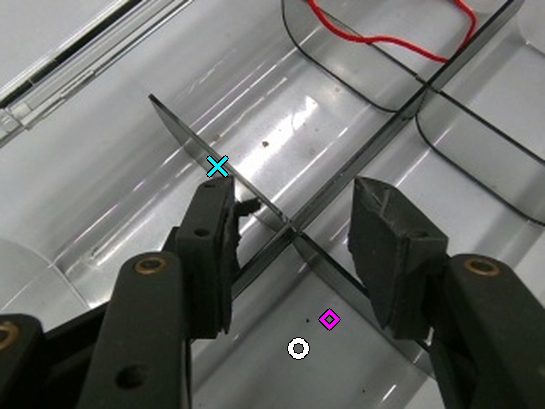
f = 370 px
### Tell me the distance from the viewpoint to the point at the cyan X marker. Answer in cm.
11.2 cm

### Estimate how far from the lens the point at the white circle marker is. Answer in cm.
11.0 cm

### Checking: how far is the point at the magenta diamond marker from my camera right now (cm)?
11.2 cm

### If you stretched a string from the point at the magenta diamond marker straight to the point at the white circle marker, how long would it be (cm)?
1.3 cm

